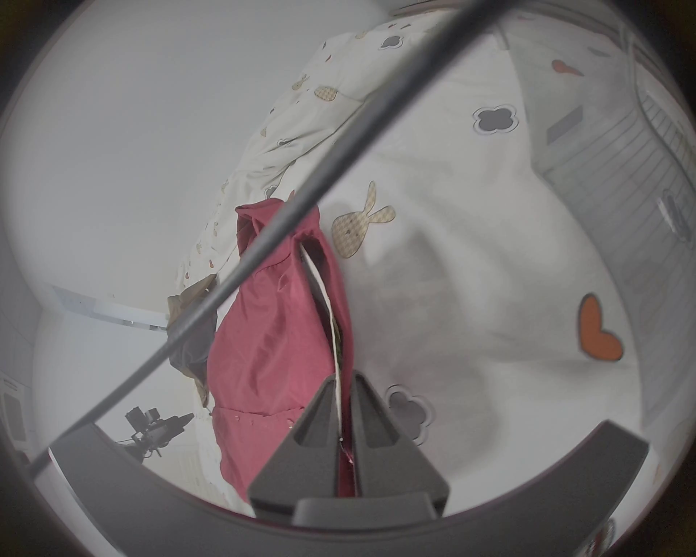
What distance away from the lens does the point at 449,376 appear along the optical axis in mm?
105

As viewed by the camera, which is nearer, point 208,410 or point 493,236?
point 493,236

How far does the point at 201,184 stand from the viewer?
76.8 cm

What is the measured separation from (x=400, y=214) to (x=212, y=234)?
28.62 inches

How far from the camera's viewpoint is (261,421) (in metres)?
0.205

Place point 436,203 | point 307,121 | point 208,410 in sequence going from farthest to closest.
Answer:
point 208,410
point 307,121
point 436,203

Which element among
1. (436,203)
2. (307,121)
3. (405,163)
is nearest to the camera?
(436,203)

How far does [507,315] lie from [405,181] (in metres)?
0.144

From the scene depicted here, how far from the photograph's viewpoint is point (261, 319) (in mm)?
256

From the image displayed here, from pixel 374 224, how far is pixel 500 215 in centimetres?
11.1

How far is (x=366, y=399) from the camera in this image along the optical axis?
6.7 centimetres

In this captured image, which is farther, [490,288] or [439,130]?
[439,130]

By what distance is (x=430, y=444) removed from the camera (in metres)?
0.099

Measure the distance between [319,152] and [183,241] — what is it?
1257 mm

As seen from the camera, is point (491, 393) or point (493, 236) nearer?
point (491, 393)

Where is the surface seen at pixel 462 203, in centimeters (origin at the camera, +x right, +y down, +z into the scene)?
(8.8, -5.8, 12.5)

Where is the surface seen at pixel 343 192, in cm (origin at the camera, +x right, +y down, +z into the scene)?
(-0.5, -10.9, 22.8)

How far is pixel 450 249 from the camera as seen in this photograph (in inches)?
4.98

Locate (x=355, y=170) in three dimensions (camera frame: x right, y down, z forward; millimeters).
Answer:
(10, -138, 220)

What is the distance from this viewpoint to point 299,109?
28.0cm

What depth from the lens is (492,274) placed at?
0.338ft

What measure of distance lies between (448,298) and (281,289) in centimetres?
17.4
